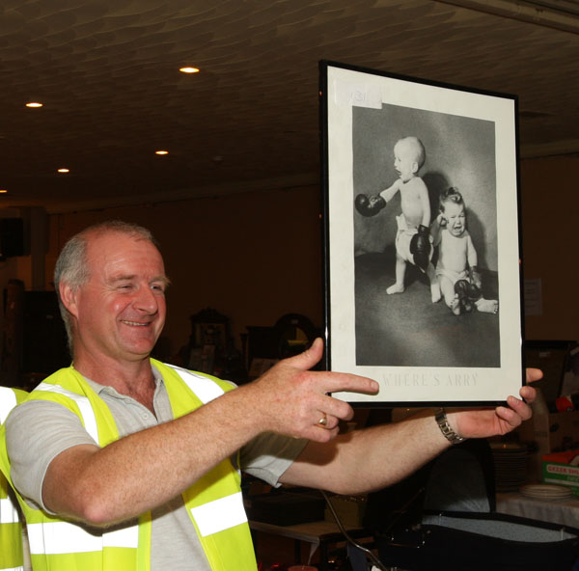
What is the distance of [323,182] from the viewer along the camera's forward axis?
4.50ft

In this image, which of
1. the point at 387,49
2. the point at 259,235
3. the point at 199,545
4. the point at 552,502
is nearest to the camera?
the point at 199,545

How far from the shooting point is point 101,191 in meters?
11.1

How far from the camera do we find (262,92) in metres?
5.98

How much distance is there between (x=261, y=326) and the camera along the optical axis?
10227mm

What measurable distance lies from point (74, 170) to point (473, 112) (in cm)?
832

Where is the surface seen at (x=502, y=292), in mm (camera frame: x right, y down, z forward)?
(382, 13, 1560)

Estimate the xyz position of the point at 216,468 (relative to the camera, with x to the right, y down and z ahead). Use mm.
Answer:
(-156, 391, 1857)

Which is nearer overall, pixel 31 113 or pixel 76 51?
pixel 76 51

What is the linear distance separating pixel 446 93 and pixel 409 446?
73cm

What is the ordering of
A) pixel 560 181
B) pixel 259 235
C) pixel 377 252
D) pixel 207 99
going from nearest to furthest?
pixel 377 252 < pixel 207 99 < pixel 560 181 < pixel 259 235

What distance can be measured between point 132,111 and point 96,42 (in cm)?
166

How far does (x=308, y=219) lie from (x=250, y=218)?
3.36 feet

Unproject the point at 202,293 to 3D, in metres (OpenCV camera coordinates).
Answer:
(-1.12, 0.11, 11.14)

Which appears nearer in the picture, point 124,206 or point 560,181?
point 560,181

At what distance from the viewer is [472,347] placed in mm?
1508

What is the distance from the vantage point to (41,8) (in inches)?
174

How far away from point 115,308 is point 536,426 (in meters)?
2.88

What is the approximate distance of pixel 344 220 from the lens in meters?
1.40

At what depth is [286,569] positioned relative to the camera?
10.6ft

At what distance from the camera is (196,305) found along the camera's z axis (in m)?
11.2

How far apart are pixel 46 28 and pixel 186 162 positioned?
166 inches

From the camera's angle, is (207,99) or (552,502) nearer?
(552,502)
